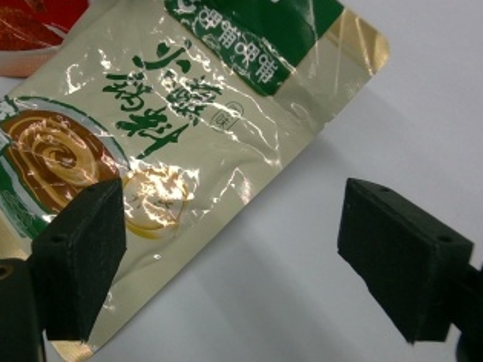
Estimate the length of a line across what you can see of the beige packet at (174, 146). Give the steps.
Real span ≈ 12.0 cm
Endpoints: (68, 37), (237, 211)
Span in the image = √((237 - 68)² + (211 - 37)²) = 243 px
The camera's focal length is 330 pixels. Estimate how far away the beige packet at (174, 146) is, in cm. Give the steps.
Depth = focal length · real span / span in the image = 330 · 12.0 / 243 = 16.3 cm
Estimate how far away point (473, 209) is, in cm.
16.0
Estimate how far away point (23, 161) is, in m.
0.136
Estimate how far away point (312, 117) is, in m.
0.163
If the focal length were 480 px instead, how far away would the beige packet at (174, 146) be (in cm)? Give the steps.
Depth = focal length · real span / span in the image = 480 · 12.0 / 243 = 23.7 cm
